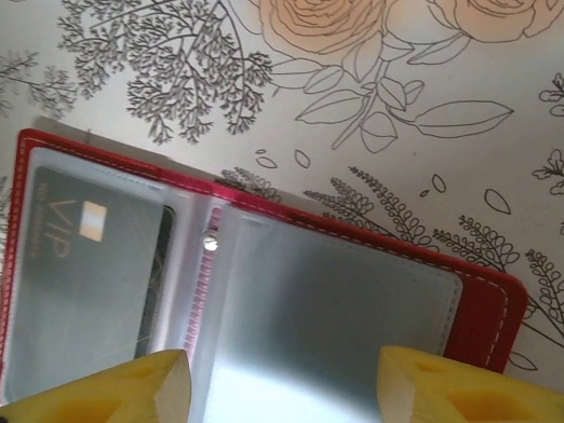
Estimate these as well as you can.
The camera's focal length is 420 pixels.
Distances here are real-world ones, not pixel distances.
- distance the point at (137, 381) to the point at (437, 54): 94 mm
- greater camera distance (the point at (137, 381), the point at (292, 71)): The point at (292, 71)
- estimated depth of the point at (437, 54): 97 mm
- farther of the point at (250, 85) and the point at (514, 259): The point at (250, 85)
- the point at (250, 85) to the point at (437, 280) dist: 70 mm
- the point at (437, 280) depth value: 100 mm
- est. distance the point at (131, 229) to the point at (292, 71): 64 mm
